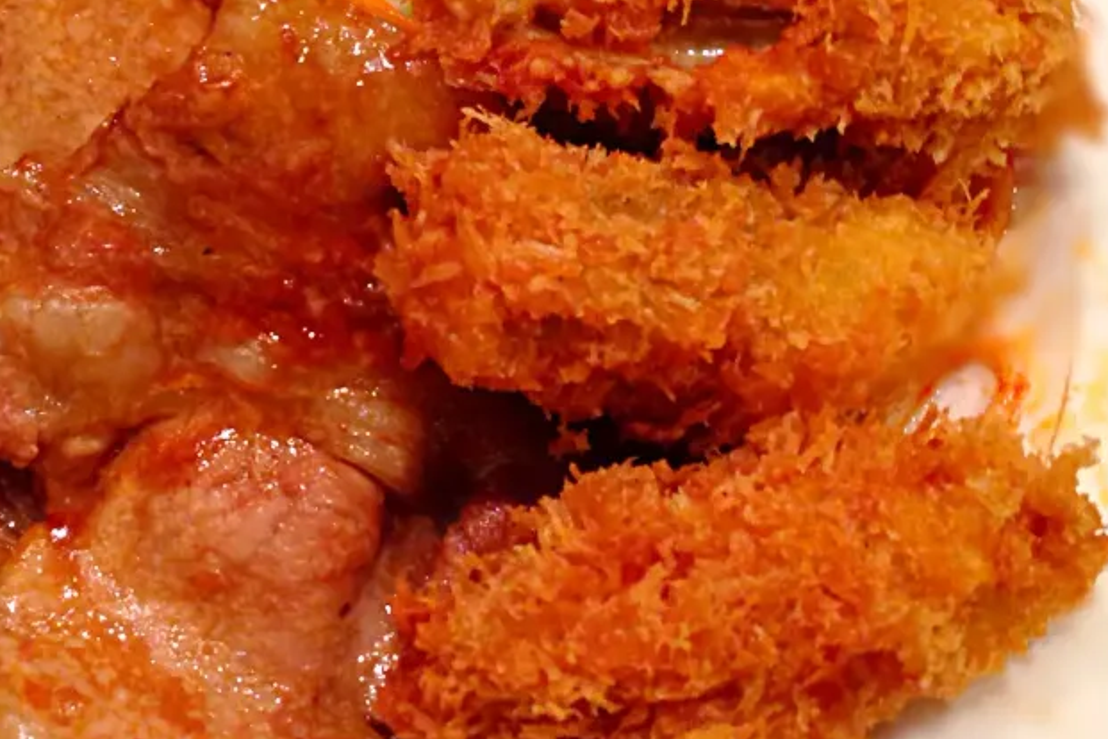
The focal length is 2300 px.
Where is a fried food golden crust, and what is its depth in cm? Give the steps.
Location: (735, 614)
Endpoints: (388, 722), (1089, 502)
Size in the image = sqrt((1089 - 388)**2 + (722 - 502)**2) = 735 px
Physical size ~ 8.8 cm
Depth = focal length * physical size / size in the image = 2300 * 8.8 / 735 = 27.5 cm
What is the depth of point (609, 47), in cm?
29.5
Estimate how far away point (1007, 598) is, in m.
0.28
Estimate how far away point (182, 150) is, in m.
0.29
